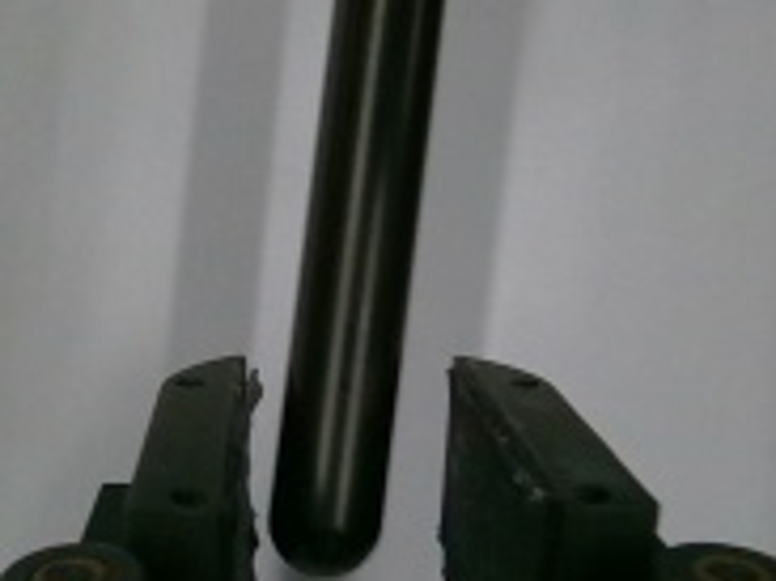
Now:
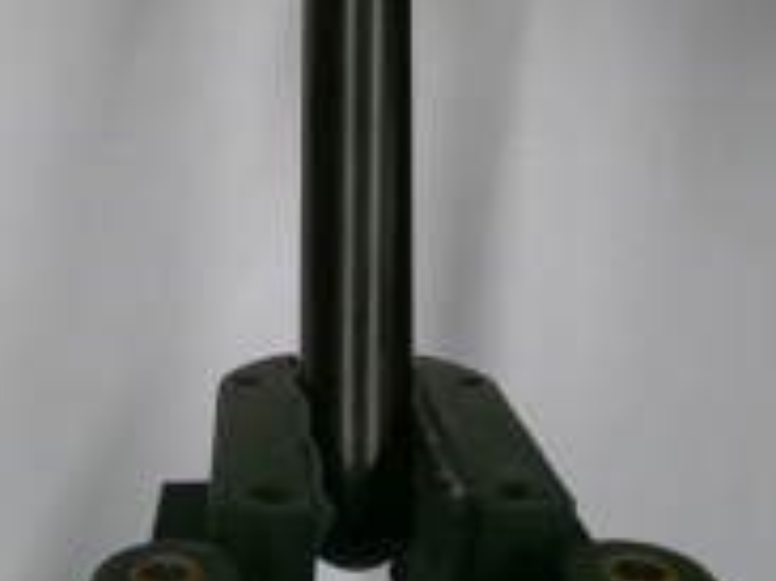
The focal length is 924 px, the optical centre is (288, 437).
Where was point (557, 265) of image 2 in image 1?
[549, 63]
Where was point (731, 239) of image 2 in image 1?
out of view
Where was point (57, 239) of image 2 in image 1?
out of view
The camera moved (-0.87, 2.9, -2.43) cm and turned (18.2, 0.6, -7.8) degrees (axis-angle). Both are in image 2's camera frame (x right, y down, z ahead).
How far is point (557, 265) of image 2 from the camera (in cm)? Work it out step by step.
In image 1: (549, 63)
Lens distortion: small
With the camera's turn undone = (549, 63) rotated by (-18.2, -0.6, 7.8) degrees = (548, 409)
Shift in y = 409 - 265 = 144 px
Pixels from centre = 409 - 437 = -28 px
Depth = (focal length * move down - pixels from centre * move ahead) / shift = (924 * 2.9 - (-28) * (-2.43)) / 144 = (2679.6 - 68.04) / 144 = 2611.56 / 144 = 18.1 cm
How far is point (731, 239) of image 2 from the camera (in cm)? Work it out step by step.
In image 1: out of view, so can't triangulate
Estimated depth ≈ 19.2 cm
